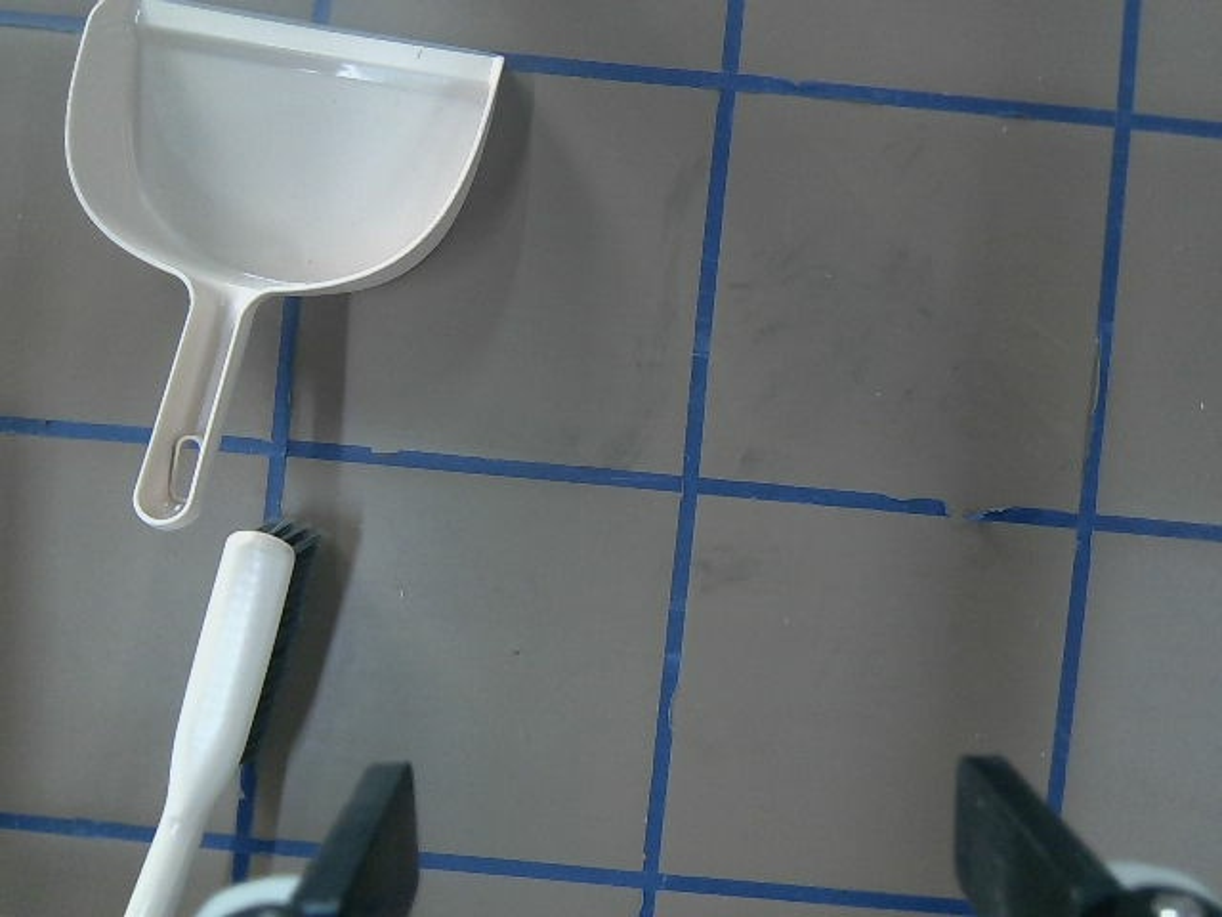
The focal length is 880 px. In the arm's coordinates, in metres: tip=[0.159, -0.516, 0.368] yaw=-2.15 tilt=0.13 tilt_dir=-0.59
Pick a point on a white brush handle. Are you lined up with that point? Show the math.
White brush handle: pixel (256, 562)
Where the gripper would land: (638, 582)
Gap right in the picture ≈ -0.202 m
Gap up in the picture ≈ 0.020 m
Picture right, in the arm's axes = (cos(yaw), sin(yaw)) = (cos(-2.15), sin(-2.15)) = (-0.547, -0.837)
Picture up, in the arm's axes = (-sin(yaw), cos(yaw)) = (0.837, -0.547)
Move = gap right * picture right + gap up * picture up = -0.202 * (-0.547, -0.837) + 0.020 * (0.837, -0.547) = (0.127, 0.158) m
Target = tip + move = (0.159, -0.516) + (0.127, 0.158) = (0.286, -0.358) m
Distance to move = sqrt(0.127^2 + 0.158^2) = 0.203 m
Lined up (within 0.02 m)? 0.203 >= 0.02, so no
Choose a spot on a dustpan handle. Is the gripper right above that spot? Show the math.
Dustpan handle: pixel (184, 440)
Where the gripper would land: (638, 582)
Gap right in the picture ≈ -0.233 m
Gap up in the picture ≈ 0.084 m
Picture right, in the arm's axes = (cos(yaw), sin(yaw)) = (cos(-2.15), sin(-2.15)) = (-0.547, -0.837)
Picture up, in the arm's axes = (-sin(yaw), cos(yaw)) = (0.837, -0.547)
Move = gap right * picture right + gap up * picture up = -0.233 * (-0.547, -0.837) + 0.084 * (0.837, -0.547) = (0.198, 0.149) m
Target = tip + move = (0.159, -0.516) + (0.198, 0.149) = (0.357, -0.367) m
Distance to move = sqrt(0.198^2 + 0.149^2) = 0.248 m
Lined up (within 0.02 m)? 0.248 >= 0.02, so no
